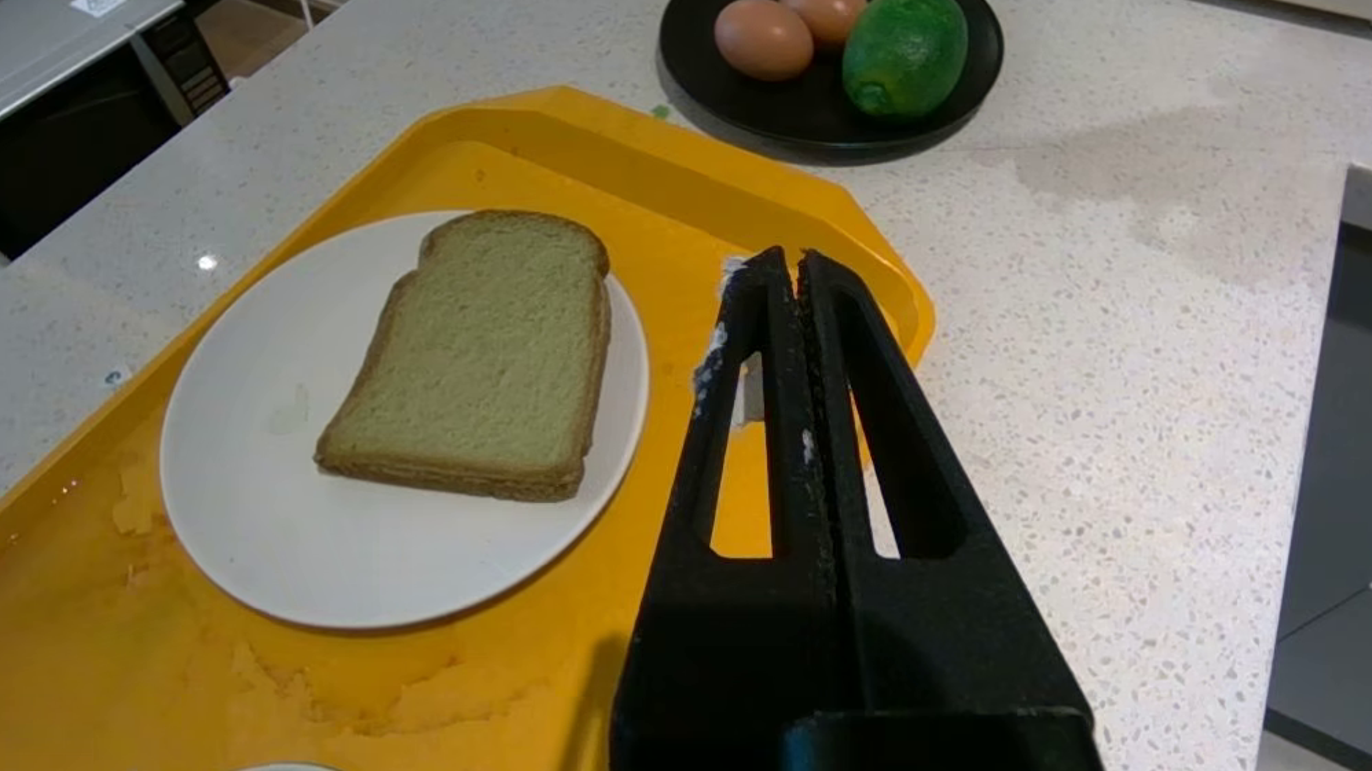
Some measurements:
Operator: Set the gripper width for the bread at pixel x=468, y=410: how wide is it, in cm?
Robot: Close to 10.4 cm.
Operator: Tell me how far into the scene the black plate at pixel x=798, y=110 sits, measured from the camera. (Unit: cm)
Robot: I'd say 50.8 cm.
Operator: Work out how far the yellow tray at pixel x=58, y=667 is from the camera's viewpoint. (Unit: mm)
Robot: Roughly 333 mm.
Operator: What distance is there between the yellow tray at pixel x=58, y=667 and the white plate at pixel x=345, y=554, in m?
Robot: Around 0.112 m, point to point.
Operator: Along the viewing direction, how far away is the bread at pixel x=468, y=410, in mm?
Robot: Somewhere near 371 mm.
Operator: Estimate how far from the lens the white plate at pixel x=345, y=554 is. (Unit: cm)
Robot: It's about 34.8 cm away.
